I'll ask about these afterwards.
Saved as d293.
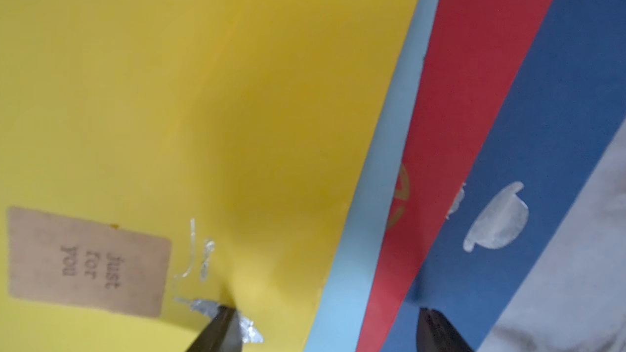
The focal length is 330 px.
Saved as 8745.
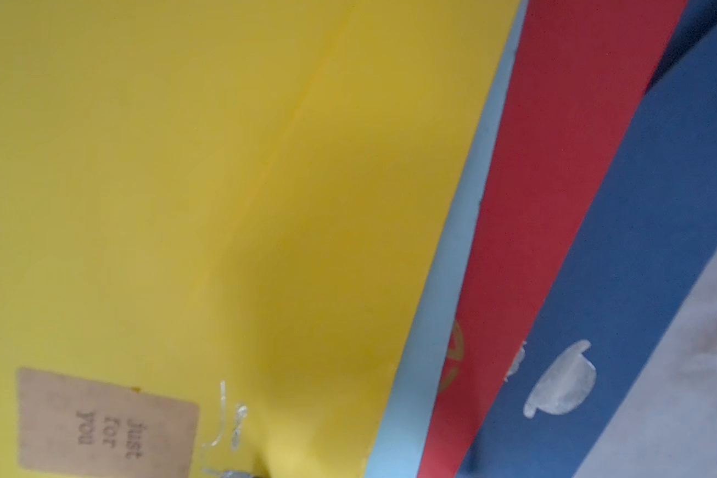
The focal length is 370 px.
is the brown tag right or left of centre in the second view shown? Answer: left
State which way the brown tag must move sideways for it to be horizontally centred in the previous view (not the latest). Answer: right
